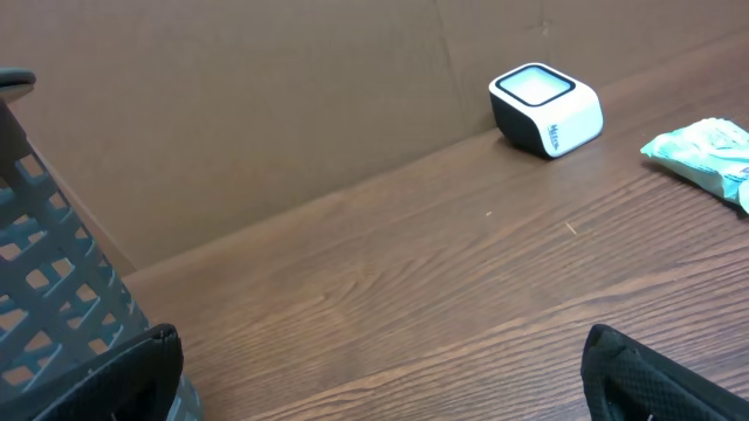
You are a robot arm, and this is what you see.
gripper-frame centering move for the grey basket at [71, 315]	left by 0.155 m / down by 0.060 m
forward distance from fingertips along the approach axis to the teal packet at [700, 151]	0.266 m
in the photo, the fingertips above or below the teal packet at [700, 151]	below
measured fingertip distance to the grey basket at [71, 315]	0.184 m
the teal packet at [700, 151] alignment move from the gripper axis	right by 0.299 m / down by 0.030 m
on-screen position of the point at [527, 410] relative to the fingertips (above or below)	below
